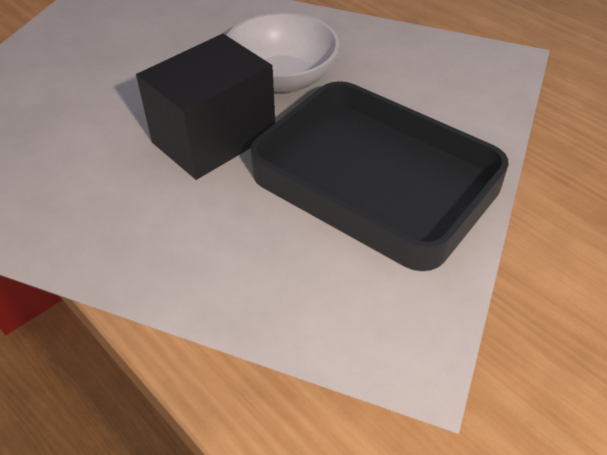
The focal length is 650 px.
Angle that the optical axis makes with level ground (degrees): 48°
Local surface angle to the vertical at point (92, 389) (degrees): 90°
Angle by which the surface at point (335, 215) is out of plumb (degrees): 0°
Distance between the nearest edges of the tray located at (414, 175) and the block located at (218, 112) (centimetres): 1 cm
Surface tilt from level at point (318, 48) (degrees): 52°
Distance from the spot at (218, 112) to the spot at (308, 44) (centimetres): 16 cm
